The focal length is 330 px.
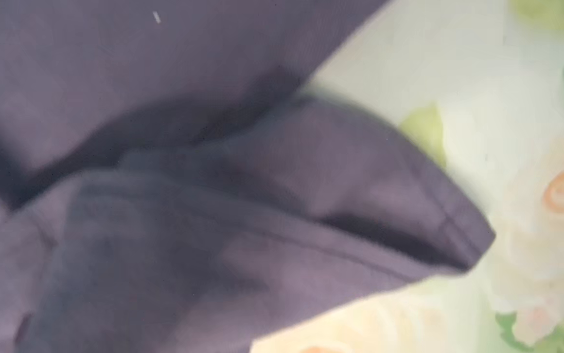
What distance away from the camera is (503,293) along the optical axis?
7.36 inches

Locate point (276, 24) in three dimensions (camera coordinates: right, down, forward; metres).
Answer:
(-0.003, -0.064, 0.150)

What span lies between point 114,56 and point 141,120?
0.095ft

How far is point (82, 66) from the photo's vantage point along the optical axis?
0.460 feet

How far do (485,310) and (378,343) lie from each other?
5.9 cm

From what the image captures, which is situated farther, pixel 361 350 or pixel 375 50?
pixel 361 350

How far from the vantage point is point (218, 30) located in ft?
0.48

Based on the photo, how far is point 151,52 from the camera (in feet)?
0.47

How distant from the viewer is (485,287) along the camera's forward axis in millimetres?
185

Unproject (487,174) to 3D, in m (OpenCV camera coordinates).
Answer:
(0.100, -0.001, 0.175)

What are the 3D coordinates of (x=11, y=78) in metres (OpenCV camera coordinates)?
(-0.123, -0.042, 0.136)

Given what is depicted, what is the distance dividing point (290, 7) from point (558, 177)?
6.02 inches

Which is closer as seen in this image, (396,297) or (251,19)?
(251,19)

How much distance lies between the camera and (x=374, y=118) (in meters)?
0.16

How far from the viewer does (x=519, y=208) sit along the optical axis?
7.10 inches

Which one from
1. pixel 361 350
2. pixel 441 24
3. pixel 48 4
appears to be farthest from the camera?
pixel 361 350

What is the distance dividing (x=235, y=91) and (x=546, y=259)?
7.05 inches

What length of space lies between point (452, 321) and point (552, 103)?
0.368 ft

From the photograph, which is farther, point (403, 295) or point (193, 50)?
point (403, 295)

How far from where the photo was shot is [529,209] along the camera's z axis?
0.594ft

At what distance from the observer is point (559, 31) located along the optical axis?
0.555ft

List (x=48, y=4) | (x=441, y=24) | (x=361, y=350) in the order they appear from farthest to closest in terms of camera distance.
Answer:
(x=361, y=350) → (x=441, y=24) → (x=48, y=4)

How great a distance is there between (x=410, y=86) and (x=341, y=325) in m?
0.12
